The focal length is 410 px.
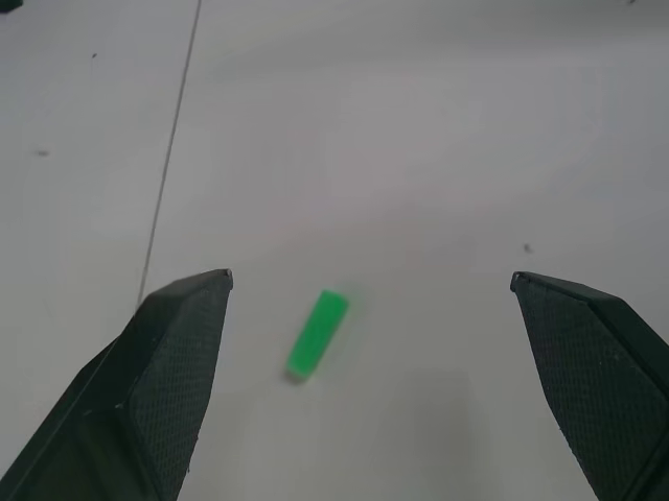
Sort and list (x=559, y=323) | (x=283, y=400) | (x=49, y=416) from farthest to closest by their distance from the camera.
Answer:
(x=283, y=400), (x=559, y=323), (x=49, y=416)

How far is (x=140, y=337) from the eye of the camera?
6.6 centimetres

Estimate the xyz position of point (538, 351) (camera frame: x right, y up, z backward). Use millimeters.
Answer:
(45, -22, -91)

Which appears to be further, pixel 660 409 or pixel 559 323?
pixel 559 323

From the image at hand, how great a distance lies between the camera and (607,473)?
6.8 cm

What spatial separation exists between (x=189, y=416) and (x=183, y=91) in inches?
8.20

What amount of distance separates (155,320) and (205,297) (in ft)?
0.05

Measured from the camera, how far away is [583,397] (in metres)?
0.07

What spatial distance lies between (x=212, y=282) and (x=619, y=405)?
3.13 inches

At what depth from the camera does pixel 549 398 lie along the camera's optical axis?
0.09 metres

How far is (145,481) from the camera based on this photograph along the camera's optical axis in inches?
2.41

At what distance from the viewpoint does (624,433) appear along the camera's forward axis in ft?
0.21

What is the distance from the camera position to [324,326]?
0.15m

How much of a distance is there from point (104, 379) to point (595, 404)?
0.08 metres

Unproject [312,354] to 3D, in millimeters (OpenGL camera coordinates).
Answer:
(-8, -37, -147)

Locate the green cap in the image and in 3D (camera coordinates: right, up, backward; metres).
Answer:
[317, 332], at (-0.006, -0.029, -0.150)

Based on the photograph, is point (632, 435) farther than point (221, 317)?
No

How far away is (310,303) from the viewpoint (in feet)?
0.51
